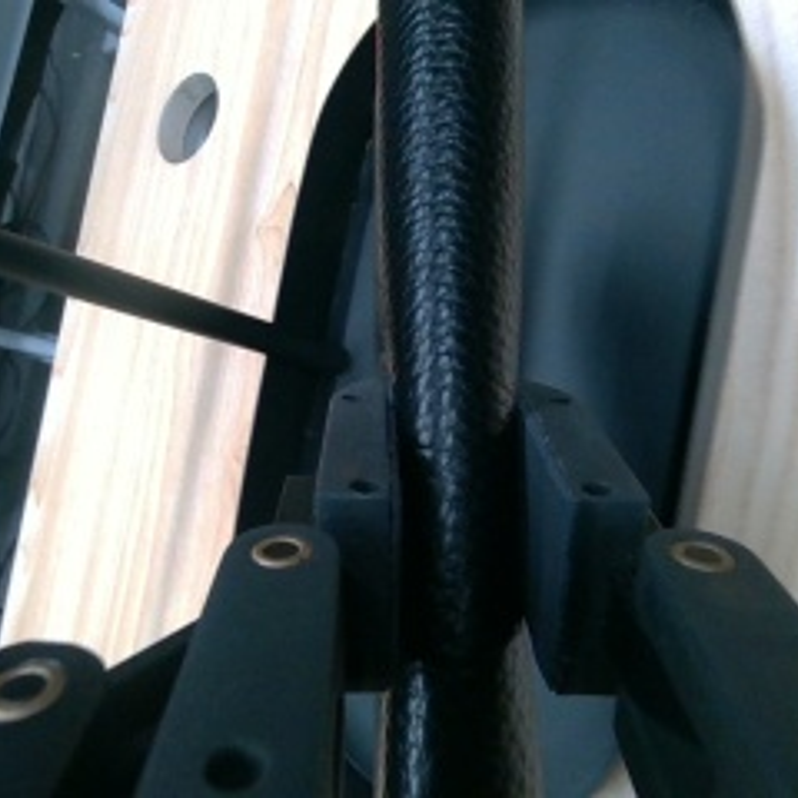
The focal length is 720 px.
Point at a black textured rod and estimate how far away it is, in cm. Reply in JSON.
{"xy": [450, 41], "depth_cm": 10.6}
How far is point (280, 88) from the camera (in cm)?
34.2
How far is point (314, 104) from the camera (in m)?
0.326
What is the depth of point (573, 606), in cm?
7.8
